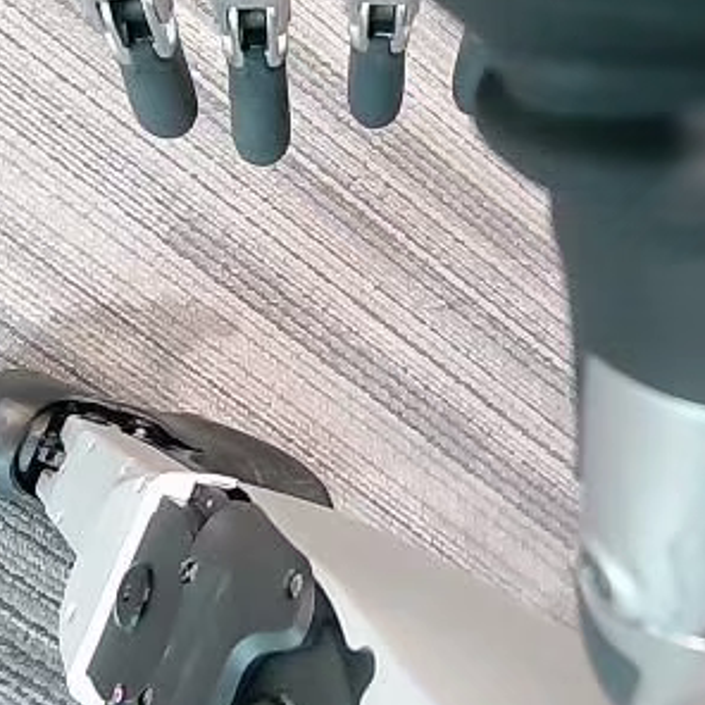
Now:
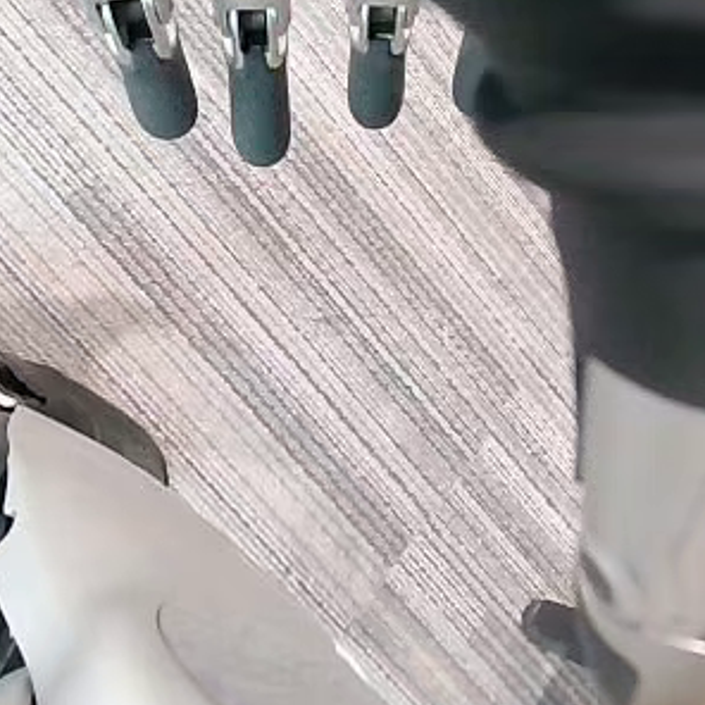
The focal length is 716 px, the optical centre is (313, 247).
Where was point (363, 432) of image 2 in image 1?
[513, 415]
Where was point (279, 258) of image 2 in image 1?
[388, 252]
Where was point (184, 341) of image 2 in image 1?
[314, 359]
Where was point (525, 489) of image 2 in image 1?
hidden
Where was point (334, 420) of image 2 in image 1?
[482, 407]
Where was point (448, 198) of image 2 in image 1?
hidden
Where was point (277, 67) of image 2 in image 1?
on the gripper
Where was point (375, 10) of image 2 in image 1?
on the gripper
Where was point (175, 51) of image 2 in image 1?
on the gripper
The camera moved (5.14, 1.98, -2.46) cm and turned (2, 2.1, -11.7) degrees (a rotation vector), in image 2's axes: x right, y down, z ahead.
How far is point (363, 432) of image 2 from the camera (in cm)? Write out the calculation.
Match in image 1: (513, 415)
Lens distortion: small
Without the rotation = (513, 415) rotated by (-2, -2.1, 11.7) degrees = (446, 474)
Shift in x = 446 − 363 = 83 px
Pixels from centre = 446 − 313 = 133 px
Depth = (focal length × move right − pixels from centre × move ahead) / shift = (716 × 5.14 − 133 × (-2.46)) / 83 = (3680.24 − (-327.18)) / 83 = 4007.42 / 83 = 48.3 cm
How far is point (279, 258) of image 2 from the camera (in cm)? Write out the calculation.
Match in image 1: (388, 252)
Lens distortion: small
Without the rotation = (388, 252) rotated by (-2, -2.1, 11.7) degrees = (357, 289)
Shift in x = 357 − 279 = 78 px
Pixels from centre = 357 − 313 = 44 px
Depth = (focal length × move right − pixels from centre × move ahead) / shift = (716 × 5.14 − 44 × (-2.46)) / 78 = (3680.24 − (-108.24)) / 78 = 3788.48 / 78 = 48.6 cm
